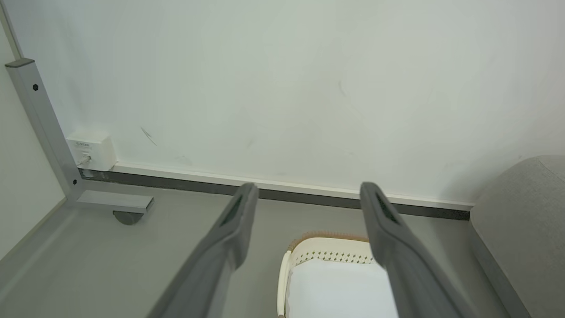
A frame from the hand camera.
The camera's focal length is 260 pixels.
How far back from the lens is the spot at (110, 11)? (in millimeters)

approx. 557 millimeters

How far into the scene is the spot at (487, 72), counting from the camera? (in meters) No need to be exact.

approx. 0.56 meters

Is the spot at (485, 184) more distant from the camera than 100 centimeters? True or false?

false

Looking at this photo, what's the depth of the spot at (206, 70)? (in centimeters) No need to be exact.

approx. 61 centimeters

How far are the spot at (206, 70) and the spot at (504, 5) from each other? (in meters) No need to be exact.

approx. 0.65 meters

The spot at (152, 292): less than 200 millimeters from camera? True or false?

false

